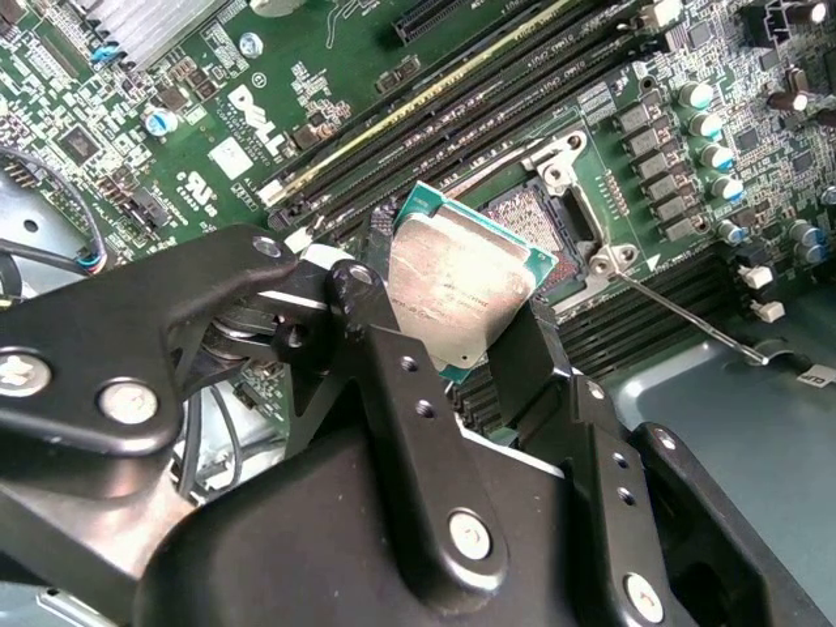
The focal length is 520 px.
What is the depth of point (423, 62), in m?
0.184
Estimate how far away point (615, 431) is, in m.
0.112
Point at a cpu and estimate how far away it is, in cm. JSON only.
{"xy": [460, 280], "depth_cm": 14.4}
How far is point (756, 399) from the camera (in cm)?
21.4
